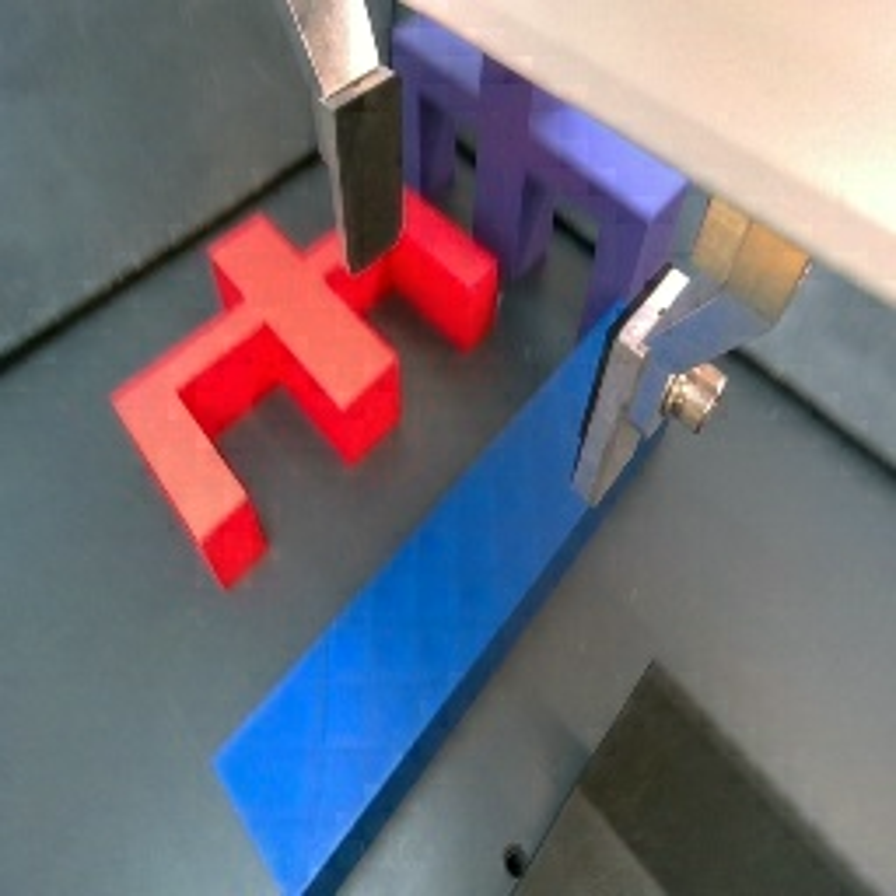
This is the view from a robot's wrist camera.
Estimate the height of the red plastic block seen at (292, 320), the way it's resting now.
about 1.2 inches
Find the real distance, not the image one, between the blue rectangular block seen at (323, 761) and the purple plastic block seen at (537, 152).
about 7.9 inches
